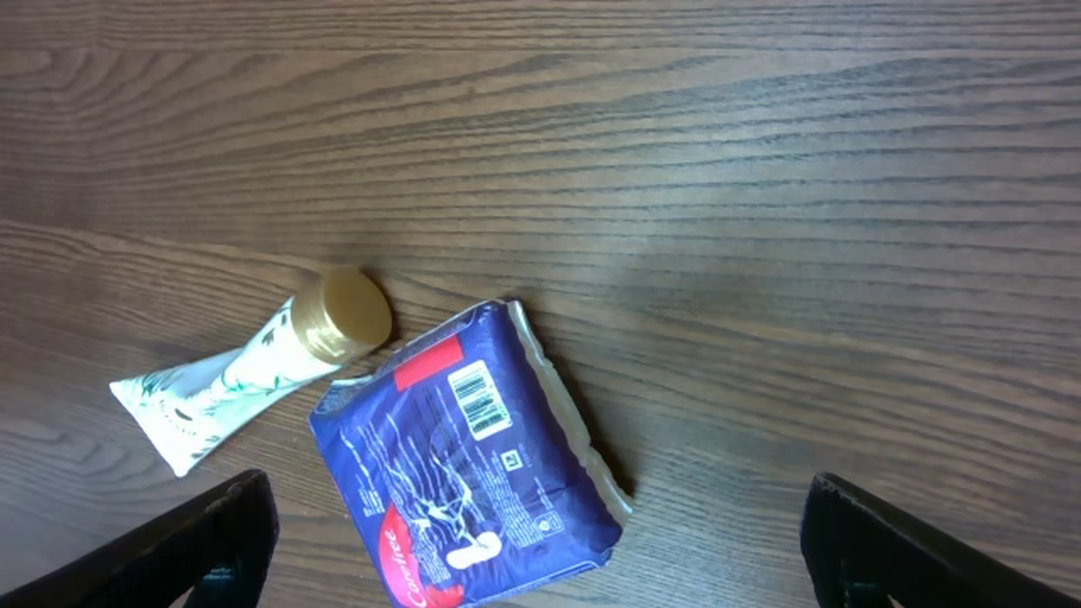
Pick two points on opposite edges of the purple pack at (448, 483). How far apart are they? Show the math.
Actual size ≈ 12.5 cm
Opposite edges: (360, 532), (576, 414)
Size in pixels = √((576 − 360)² + (532 − 414)²) = 246 px
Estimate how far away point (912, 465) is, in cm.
24.4
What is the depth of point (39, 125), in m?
0.394
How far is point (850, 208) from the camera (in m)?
0.239
